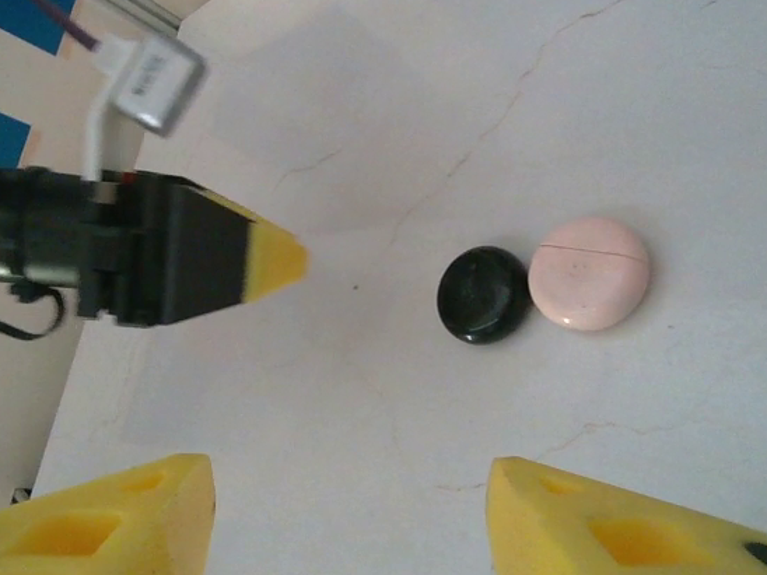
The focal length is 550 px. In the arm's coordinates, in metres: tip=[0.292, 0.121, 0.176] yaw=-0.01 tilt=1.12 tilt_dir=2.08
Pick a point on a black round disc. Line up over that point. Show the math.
Black round disc: pixel (483, 301)
Spot straight below the gripper: (671, 510)
Error right in the picture: about -0.057 m
Error up in the picture: about 0.093 m
Picture right, in the arm's axes = (cos(yaw), sin(yaw)) = (cos(-0.01), sin(-0.01)) = (1.000, -0.010)
Picture up, in the arm's axes = (-sin(yaw), cos(yaw)) = (0.010, 1.000)
Move = error right * picture right + error up * picture up = -0.057 * (1.000, -0.010) + 0.093 * (0.010, 1.000) = (-0.056, 0.094) m
Target = tip + move = (0.292, 0.121) + (-0.056, 0.094) = (0.236, 0.215) m
Length of the move = sqrt((-0.056)^2 + 0.094^2) = 0.109 m
Lined up to begin with (within 0.02 m)? 0.109 >= 0.02, so no
